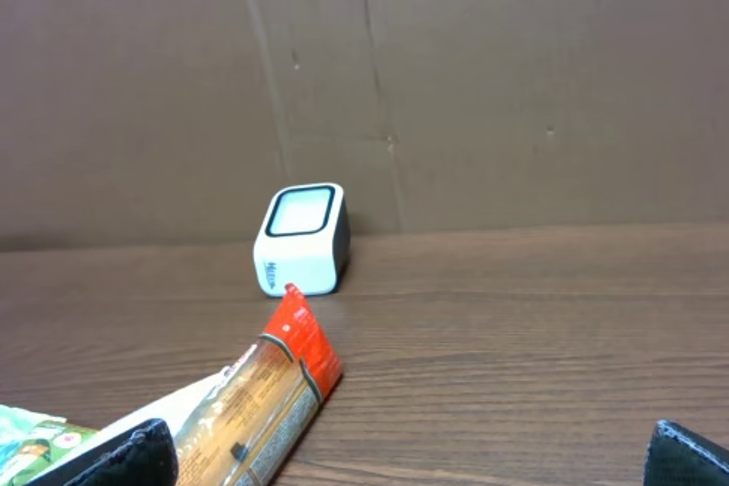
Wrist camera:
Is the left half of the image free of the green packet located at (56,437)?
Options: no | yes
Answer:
no
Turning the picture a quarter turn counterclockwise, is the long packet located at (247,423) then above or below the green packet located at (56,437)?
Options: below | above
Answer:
above
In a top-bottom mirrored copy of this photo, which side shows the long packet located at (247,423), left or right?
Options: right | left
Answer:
left
